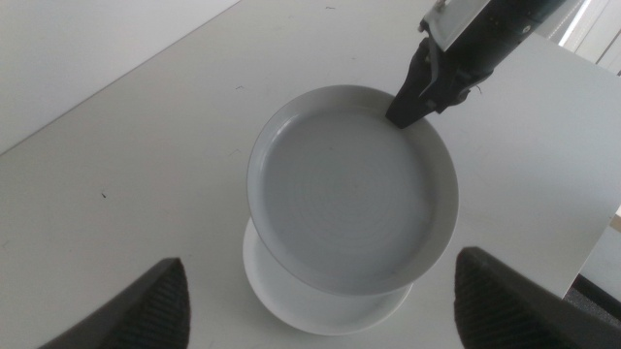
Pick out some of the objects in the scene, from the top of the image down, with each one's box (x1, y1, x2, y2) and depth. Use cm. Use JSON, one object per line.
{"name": "white plate", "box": [247, 86, 458, 296], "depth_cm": 38.3}
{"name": "white plate", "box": [244, 219, 411, 335], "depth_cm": 45.0}

